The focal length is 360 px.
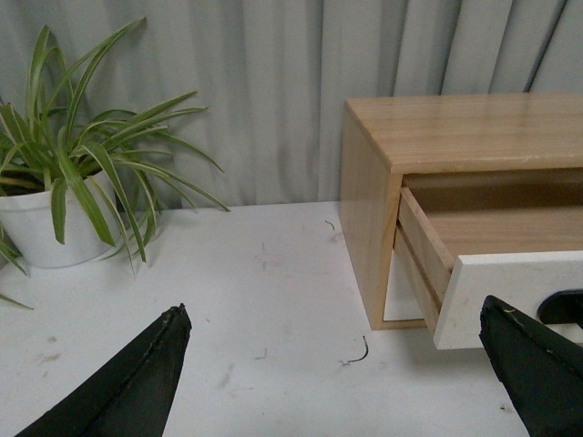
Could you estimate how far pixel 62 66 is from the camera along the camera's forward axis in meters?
0.552

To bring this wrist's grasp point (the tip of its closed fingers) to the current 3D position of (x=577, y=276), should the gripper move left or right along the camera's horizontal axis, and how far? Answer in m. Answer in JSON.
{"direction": "right", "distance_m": 0.168}

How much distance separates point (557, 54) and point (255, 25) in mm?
466

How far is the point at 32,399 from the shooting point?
1.224 ft

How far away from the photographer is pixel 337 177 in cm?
69.2

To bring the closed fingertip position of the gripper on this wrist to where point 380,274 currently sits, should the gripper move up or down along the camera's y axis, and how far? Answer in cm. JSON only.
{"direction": "down", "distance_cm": 3.3}

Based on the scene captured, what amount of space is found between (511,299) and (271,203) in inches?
20.72

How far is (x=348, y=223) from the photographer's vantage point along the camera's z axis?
1.852 feet

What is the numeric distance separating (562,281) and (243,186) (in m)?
0.548

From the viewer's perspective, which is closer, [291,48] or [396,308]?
[396,308]

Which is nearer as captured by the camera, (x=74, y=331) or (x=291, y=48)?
(x=74, y=331)

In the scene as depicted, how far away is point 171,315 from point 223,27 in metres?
0.564

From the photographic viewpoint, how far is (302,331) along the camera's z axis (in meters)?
0.444

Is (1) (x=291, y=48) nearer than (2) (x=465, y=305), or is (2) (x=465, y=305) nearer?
(2) (x=465, y=305)

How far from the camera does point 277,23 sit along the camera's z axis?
54.2 centimetres

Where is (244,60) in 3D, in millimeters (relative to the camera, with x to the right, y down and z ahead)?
(-74, -258, 573)

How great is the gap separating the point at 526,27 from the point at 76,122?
73.0 centimetres

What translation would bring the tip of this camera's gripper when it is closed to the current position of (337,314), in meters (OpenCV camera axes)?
(0.050, 0.095, 0.364)

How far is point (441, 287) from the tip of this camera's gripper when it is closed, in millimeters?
180

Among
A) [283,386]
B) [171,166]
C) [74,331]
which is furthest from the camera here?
[171,166]

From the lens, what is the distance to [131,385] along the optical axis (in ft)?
0.234

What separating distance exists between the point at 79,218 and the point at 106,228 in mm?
66

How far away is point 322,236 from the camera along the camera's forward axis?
62.0cm

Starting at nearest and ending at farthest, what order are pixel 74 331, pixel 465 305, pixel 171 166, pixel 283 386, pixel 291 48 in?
pixel 465 305, pixel 283 386, pixel 74 331, pixel 291 48, pixel 171 166

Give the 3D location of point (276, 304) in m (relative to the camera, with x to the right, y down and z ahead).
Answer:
(-0.020, 0.108, 0.487)

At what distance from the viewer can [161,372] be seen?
83 mm

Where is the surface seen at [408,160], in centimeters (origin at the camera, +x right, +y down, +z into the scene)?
(10.5, -5.6, 32.4)
